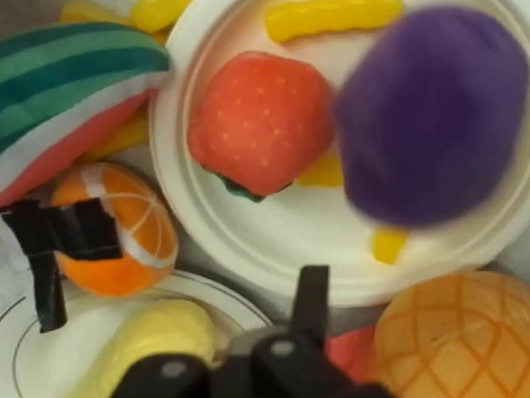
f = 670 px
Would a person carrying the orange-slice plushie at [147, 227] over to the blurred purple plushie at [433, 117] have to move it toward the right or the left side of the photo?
Right
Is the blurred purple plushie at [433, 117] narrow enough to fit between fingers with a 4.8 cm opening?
No
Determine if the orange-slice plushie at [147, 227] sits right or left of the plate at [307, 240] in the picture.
Left
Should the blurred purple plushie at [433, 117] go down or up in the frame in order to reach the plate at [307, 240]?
Down
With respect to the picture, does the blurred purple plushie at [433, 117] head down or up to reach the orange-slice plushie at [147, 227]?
Down
